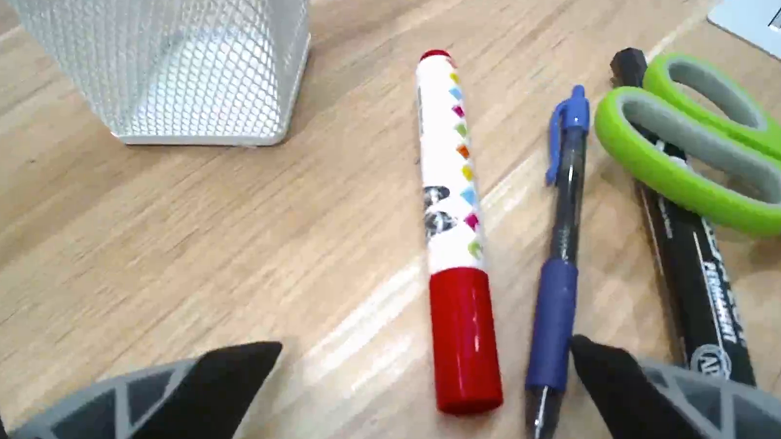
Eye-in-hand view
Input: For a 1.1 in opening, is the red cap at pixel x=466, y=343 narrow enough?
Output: Yes.
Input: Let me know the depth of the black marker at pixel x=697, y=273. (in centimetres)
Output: 13.1 cm.
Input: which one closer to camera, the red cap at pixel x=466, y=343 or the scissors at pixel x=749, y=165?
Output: The red cap.
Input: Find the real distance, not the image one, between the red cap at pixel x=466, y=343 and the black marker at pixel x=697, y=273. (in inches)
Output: 2.8 in.
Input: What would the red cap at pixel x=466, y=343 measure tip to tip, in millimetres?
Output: 37 mm.
